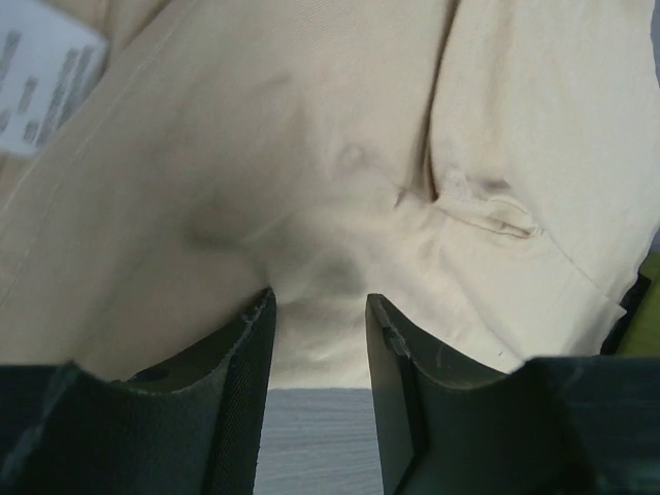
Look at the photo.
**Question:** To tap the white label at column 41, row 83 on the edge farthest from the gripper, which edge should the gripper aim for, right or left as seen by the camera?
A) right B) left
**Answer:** B

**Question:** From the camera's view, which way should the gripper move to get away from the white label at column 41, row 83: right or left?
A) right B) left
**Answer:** A

